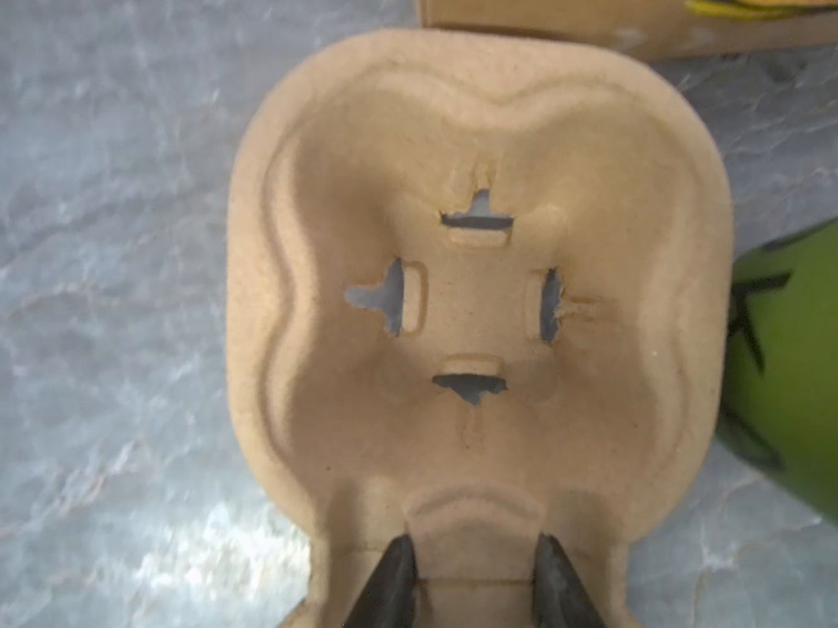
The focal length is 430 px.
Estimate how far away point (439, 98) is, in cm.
8.9
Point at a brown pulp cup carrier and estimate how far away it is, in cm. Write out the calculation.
Pixel: (374, 454)
Endpoints: (227, 371), (720, 371)
Size in the image = 720 - 227 = 493 px
Real size ≈ 10.4 cm
Depth = focal length × real size / size in the image = 430 × 10.4 / 493 = 9.1 cm
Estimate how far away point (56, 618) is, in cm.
12.8
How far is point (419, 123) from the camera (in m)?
0.094
